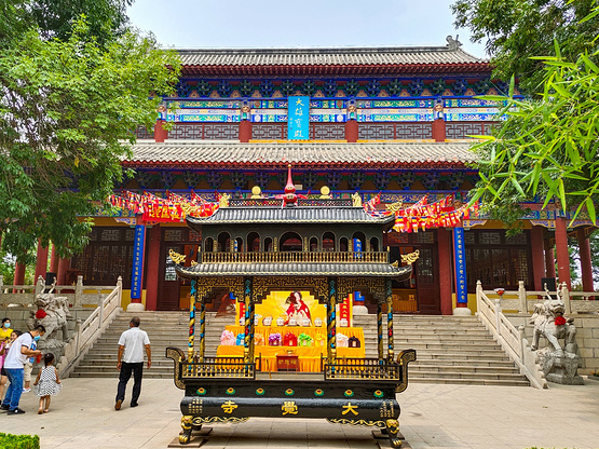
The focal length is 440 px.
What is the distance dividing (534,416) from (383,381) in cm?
348

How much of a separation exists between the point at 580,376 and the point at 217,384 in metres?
9.38

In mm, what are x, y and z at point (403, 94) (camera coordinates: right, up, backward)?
(4072, 5119, -17732)

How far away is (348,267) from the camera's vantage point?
6.37 meters

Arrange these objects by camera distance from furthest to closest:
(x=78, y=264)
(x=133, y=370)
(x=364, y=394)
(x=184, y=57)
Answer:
(x=184, y=57)
(x=78, y=264)
(x=133, y=370)
(x=364, y=394)

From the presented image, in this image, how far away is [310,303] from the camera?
11418 mm

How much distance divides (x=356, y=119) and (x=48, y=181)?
11.5 metres

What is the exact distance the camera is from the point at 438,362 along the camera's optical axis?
11.3 metres

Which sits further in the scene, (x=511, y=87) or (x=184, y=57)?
(x=184, y=57)

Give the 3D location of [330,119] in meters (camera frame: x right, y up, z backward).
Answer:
(1.21, 4.11, -17.46)

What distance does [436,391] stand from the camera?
9604mm

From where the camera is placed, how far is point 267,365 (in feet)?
24.8

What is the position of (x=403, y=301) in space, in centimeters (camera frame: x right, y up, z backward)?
(385, -288, -1651)

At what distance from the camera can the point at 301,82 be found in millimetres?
17598

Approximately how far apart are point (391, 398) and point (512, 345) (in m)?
7.06

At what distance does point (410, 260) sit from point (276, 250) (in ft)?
6.45

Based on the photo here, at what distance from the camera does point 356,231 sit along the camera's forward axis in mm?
6830

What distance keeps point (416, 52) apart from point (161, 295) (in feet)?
52.5

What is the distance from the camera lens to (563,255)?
14.6 m

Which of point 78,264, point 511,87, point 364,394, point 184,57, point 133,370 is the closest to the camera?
point 511,87

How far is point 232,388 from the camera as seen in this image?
5.85 metres

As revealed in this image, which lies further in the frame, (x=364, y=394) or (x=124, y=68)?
(x=124, y=68)

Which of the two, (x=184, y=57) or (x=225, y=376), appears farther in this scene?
(x=184, y=57)
